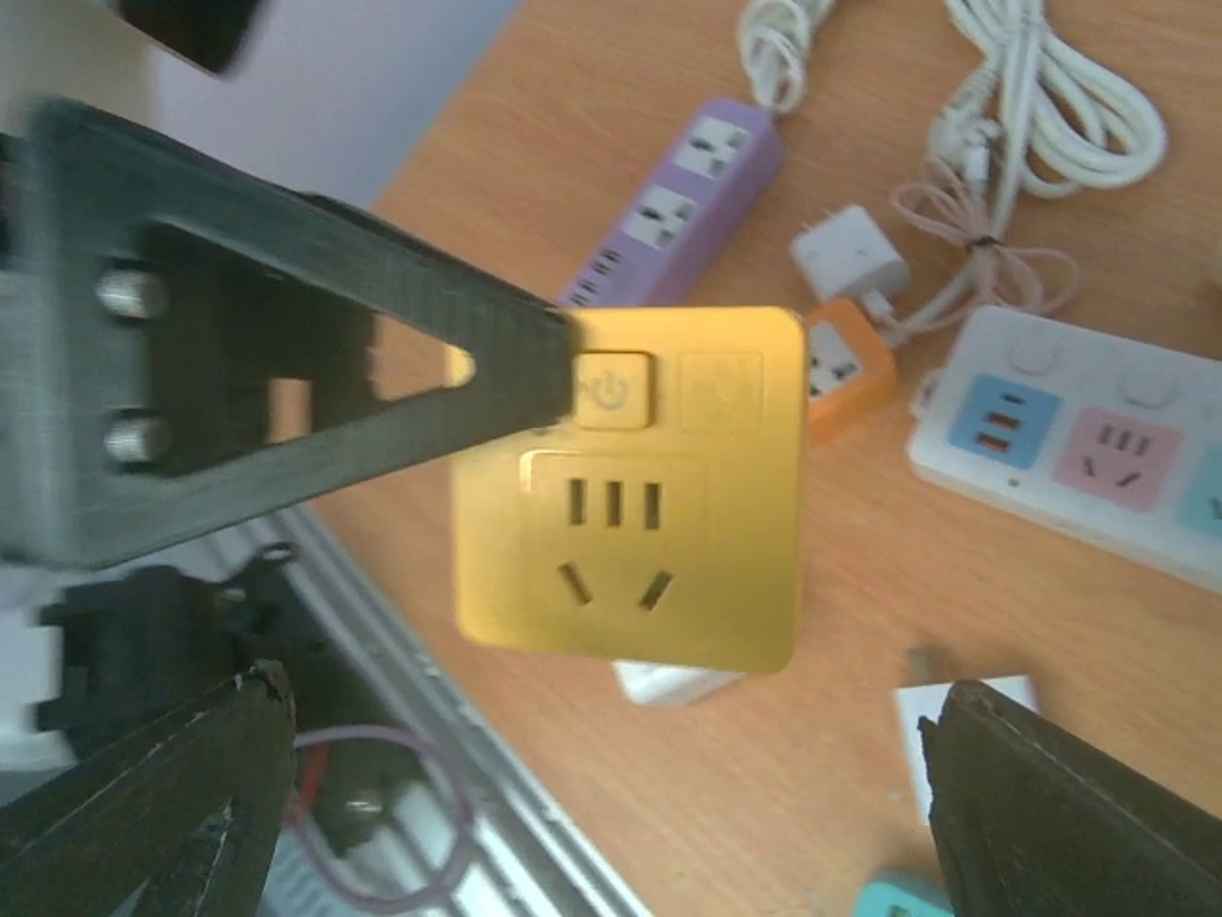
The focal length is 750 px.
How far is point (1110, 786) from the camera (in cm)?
6.7
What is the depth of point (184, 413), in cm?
11.9
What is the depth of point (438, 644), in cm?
43.3
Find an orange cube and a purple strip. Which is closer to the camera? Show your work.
Orange cube: at (846, 360), depth ≈ 34.5 cm
Purple strip: at (678, 211), depth ≈ 41.6 cm
Depths: 34.5 < 41.6
Closer to the camera: orange cube
